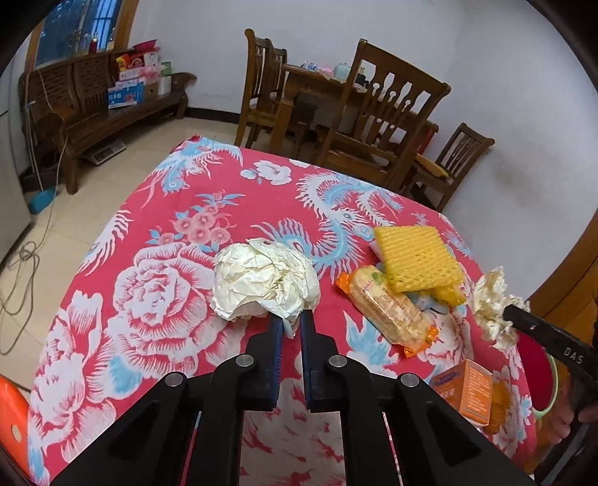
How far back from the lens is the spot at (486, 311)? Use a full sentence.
The range from the camera to the spot at (486, 311) is 15.3 centimeters.
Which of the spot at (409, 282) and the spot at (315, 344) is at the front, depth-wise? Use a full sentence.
Comparing the spot at (409, 282) with the spot at (315, 344), the nearer to the camera is the spot at (315, 344).
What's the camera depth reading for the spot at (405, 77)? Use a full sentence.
The estimated depth of the spot at (405, 77) from the camera is 60.6 centimeters.
